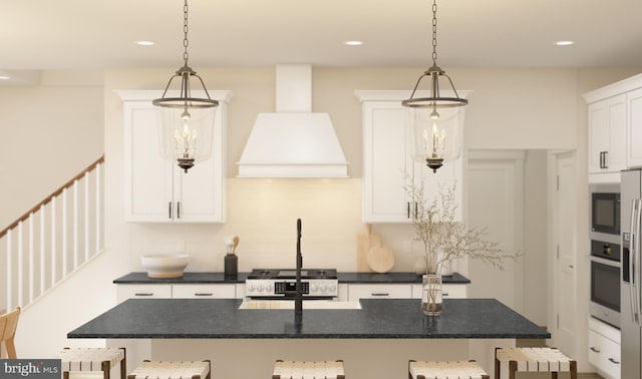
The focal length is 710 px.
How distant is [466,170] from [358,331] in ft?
10.4

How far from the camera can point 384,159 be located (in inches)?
244

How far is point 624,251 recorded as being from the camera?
5379mm

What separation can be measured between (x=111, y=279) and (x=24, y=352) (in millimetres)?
995

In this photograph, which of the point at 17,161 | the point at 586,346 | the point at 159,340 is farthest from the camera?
the point at 17,161

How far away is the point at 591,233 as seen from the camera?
611 centimetres

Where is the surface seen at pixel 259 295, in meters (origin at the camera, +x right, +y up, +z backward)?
(-0.51, -0.88, -5.89)

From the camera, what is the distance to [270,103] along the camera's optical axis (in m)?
6.52

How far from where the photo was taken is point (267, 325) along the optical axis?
383 cm

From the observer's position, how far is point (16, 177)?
316 inches

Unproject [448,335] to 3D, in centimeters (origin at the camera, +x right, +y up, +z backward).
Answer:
(66, -75, -363)

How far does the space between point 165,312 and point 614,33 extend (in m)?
3.68

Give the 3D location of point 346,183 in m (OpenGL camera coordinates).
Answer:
(0.24, 0.05, -6.57)

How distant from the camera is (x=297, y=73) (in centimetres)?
636

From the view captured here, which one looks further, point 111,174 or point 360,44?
point 111,174

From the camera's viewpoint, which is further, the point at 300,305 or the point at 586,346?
the point at 586,346

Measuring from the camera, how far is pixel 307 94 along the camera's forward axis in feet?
20.9

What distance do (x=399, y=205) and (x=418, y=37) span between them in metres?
1.59

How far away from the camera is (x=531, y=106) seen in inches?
259

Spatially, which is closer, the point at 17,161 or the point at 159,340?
the point at 159,340

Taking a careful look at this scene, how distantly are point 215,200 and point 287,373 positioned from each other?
290 centimetres

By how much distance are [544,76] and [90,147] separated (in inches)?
197

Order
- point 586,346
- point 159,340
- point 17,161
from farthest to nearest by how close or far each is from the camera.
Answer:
point 17,161, point 586,346, point 159,340
